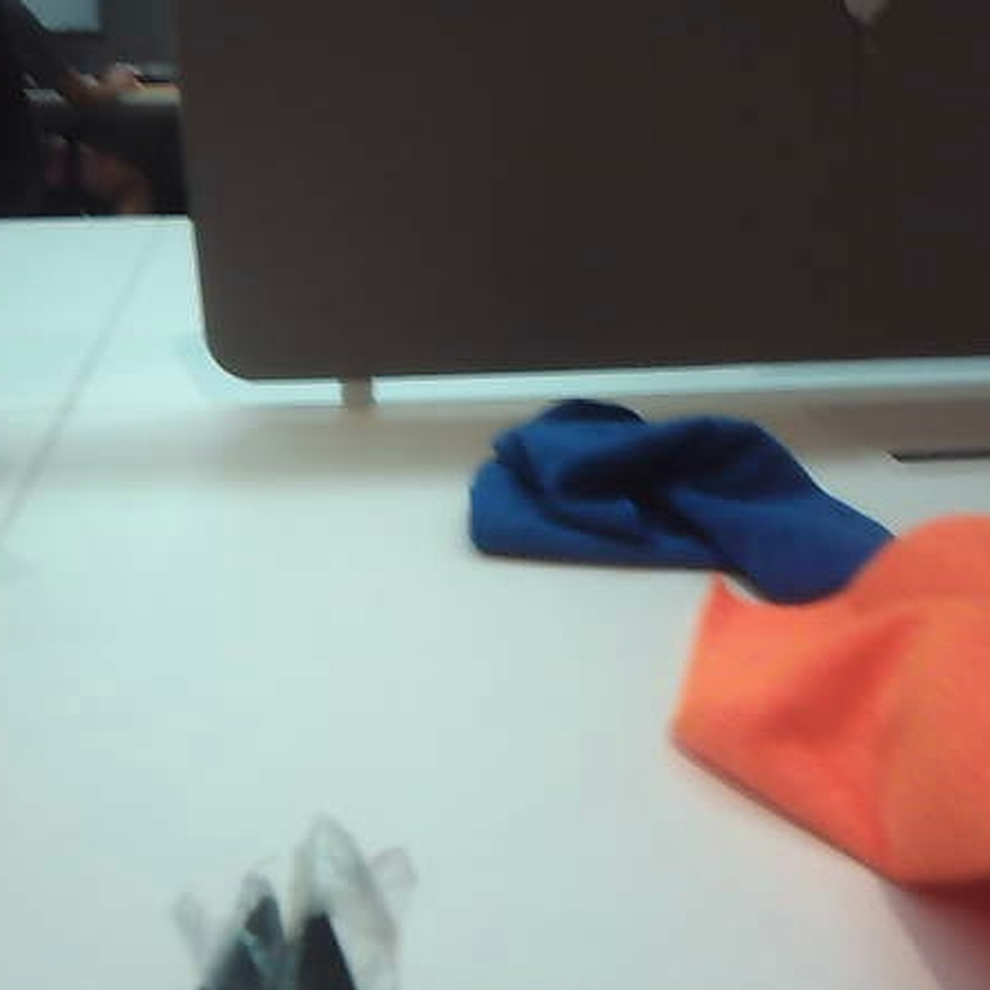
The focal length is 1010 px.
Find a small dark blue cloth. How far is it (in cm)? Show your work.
Position in the image: (656, 502)
Endpoints: (480, 466), (887, 531)
Size in the image = √((887 - 480)² + (531 - 466)²) = 412 px
True size ≈ 20.3 cm
Depth = focal length × true size / size in the image = 1010 × 20.3 / 412 = 49.8 cm
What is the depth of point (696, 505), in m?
0.499
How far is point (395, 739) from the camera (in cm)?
38.1
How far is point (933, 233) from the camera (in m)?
0.680
